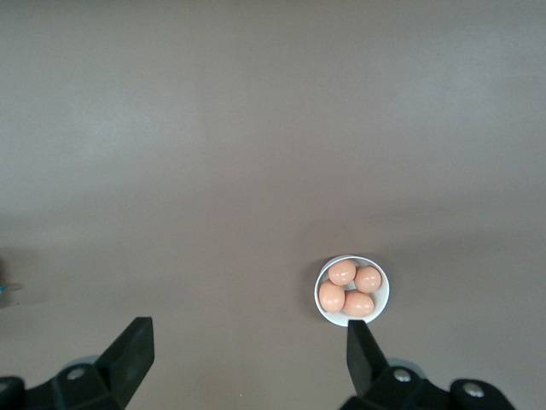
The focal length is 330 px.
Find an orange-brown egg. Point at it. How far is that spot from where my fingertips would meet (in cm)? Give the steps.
Where the fingertips would meet: at (253, 326), depth ~ 16.4 cm
Orange-brown egg: at (359, 303), depth ~ 52.1 cm
Ahead = object depth - fingertip depth = 52.1 - 16.4 = 35.7 cm
Right of the fingertips ~ 14.5 cm
Down from the fingertips ~ 9.4 cm
Straight-line distance = sqrt(ahead**2 + right**2 + down**2) = sqrt(35.7**2 + 14.5**2 + 9.4**2) = 39.7 cm
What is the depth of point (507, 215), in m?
0.546
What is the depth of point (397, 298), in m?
0.571
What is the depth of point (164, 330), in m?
0.582
